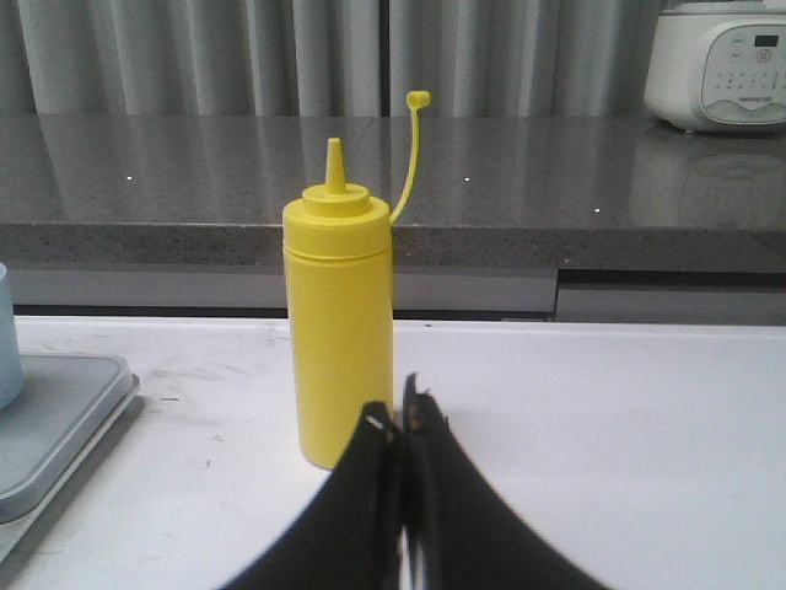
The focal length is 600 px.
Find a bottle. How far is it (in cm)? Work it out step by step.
Position in the image: (339, 314)
Opposite edges: (286, 269), (393, 282)
Span in the image = √((393 - 286)² + (282 - 269)²) = 108 px
True span ≈ 6.0 cm
Distance = focal length × true span / span in the image = 600 × 6.0 / 108 = 33.3 cm
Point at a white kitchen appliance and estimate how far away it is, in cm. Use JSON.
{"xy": [719, 62], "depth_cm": 77.6}
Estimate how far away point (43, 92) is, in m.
1.117
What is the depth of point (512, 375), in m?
0.478
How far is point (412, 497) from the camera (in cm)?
8.9
